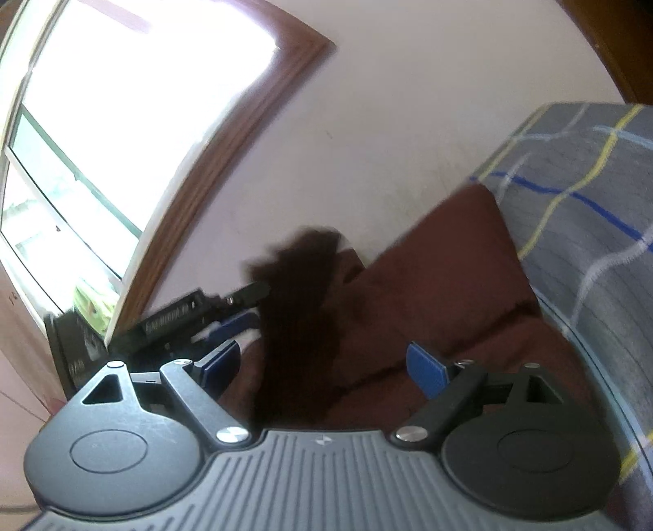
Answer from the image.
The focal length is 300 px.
(1) Estimate the distance between the camera and the point at (311, 186). Report lengths in centimeters. Number only.
Solution: 55.8
(2) If you measured from the camera, would the point at (176, 268) or the point at (484, 99) be closer?
Solution: point at (484, 99)
(3) I need to know which is nearer the camera, the point at (269, 220) or the point at (381, 125).
Solution: point at (381, 125)
